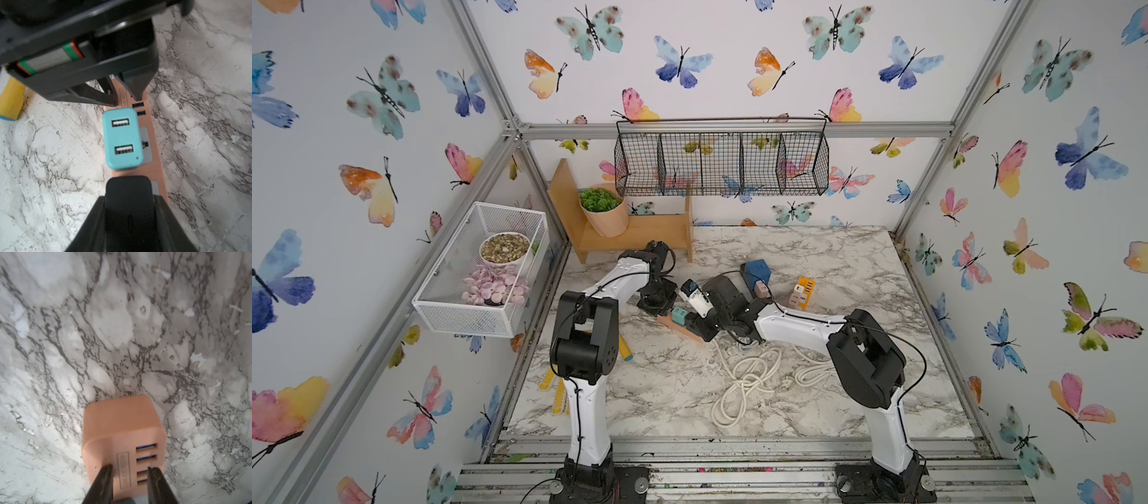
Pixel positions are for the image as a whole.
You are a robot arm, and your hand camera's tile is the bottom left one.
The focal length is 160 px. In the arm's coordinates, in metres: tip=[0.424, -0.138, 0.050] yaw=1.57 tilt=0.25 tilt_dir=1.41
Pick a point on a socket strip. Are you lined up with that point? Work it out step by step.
Socket strip: pixel (121, 421)
Where the gripper would land: (127, 468)
Gap right in the image ≈ -0.001 m
Gap up in the image ≈ 0.028 m
Image right, in the arm's axes = (cos(yaw), sin(yaw)) = (cos(1.57), sin(1.57)) = (0.001, 1.000)
Image up, in the arm's axes = (-sin(yaw), cos(yaw)) = (-1.000, 0.001)
Move = gap right · image right + gap up · image up = -0.001 · (0.001, 1.000) + 0.028 · (-1.000, 0.001) = (-0.028, -0.001) m
Target = tip + move = (0.424, -0.138) + (-0.028, -0.001) = (0.396, -0.139) m
Distance to move = √((-0.028)² + (-0.001)²) = 0.028 m
Lined up (within 0.02 m)? 0.028 ≥ 0.02, so no
